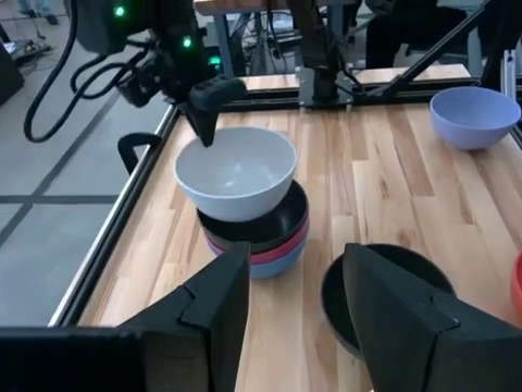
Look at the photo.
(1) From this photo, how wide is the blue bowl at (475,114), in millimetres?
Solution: About 149mm.
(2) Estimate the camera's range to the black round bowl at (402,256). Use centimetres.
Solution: It's roughly 45.2cm from the lens.
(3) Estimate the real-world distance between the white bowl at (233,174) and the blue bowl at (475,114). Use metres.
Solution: Approximately 0.524m.
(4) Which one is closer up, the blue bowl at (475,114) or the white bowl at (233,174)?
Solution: The white bowl is nearer.
